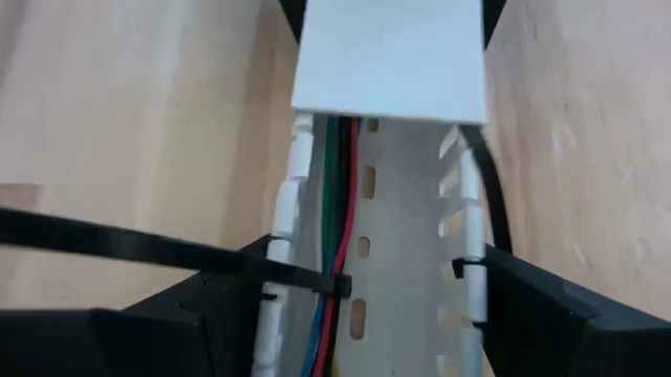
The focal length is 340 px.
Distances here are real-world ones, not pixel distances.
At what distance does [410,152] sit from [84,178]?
0.14 meters

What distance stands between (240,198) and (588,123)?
15.6 centimetres

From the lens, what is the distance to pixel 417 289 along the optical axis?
0.410 ft

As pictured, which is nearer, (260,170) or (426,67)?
(426,67)

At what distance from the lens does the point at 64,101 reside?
0.15m

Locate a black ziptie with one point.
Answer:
(157, 249)

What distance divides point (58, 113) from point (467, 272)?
0.18 m

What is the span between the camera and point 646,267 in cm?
13.2

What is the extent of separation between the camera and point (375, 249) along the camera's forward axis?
0.13m

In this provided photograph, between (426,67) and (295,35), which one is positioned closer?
(426,67)

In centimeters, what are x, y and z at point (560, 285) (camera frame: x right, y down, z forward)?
(4.6, 1.9, 7.0)

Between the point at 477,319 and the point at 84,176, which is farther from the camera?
the point at 84,176

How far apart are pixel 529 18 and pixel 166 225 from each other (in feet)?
0.64

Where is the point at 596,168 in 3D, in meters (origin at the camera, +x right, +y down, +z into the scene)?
(0.111, -0.010, 0.145)

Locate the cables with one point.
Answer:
(334, 209)

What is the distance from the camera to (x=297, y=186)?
90mm

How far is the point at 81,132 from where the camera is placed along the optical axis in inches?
5.85

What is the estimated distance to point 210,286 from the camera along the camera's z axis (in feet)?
0.22

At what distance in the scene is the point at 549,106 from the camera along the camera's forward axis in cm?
15.2
